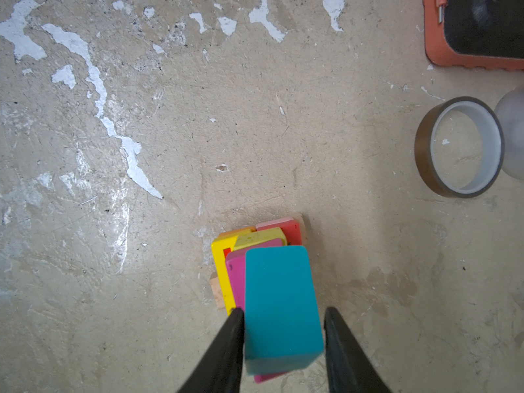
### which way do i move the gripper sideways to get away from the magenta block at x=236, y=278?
Right

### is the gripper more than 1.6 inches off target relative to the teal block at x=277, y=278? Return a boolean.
False

